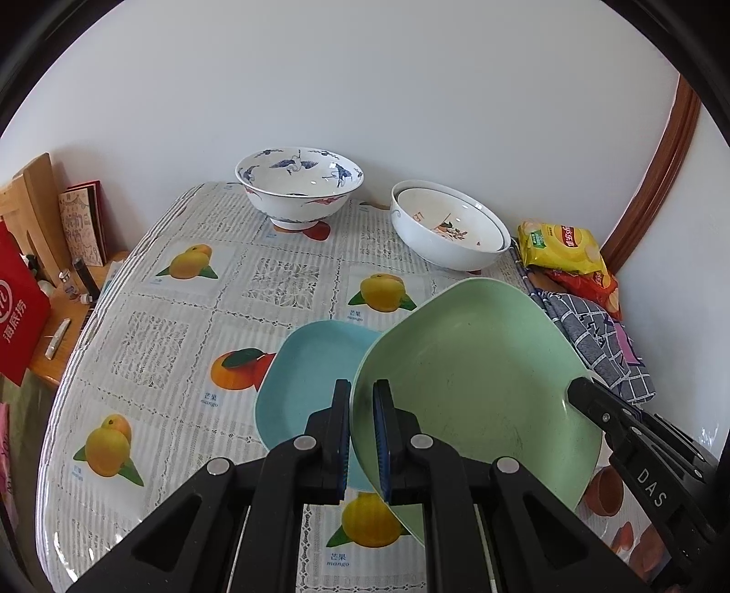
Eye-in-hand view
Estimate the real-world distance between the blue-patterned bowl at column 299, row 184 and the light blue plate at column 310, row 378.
32.8 cm
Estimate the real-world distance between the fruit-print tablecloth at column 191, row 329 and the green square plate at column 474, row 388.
26.3 cm
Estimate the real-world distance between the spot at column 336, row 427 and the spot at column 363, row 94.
47.2 cm
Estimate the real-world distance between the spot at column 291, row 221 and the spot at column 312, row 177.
12.6 cm
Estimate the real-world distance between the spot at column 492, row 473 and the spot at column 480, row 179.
52.9 cm
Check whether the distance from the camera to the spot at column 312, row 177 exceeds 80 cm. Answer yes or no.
no
